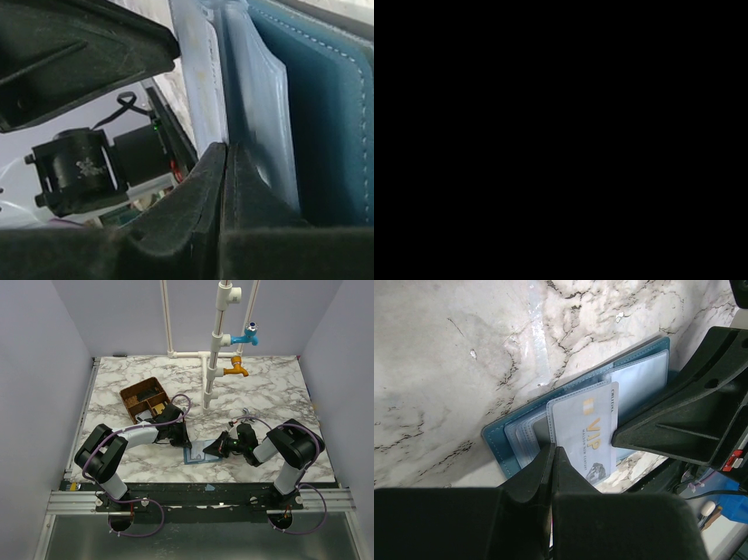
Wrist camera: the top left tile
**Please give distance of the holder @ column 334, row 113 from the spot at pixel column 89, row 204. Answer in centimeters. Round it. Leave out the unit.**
43

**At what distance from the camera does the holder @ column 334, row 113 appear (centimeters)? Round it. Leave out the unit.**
9

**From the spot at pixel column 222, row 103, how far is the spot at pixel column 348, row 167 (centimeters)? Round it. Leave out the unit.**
6

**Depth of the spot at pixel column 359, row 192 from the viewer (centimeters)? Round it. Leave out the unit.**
9

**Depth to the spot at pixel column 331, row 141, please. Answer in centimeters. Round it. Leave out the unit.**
9

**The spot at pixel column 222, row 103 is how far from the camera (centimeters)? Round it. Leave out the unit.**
14

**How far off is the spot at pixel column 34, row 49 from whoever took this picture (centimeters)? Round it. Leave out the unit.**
19

